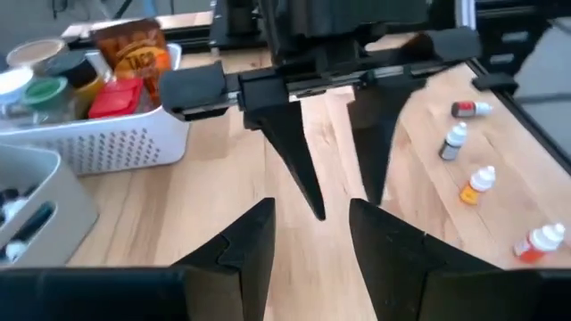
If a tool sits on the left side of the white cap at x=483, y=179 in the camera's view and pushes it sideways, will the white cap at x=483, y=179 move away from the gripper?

yes

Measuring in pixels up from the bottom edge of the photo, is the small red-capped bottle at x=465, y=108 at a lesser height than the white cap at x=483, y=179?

no

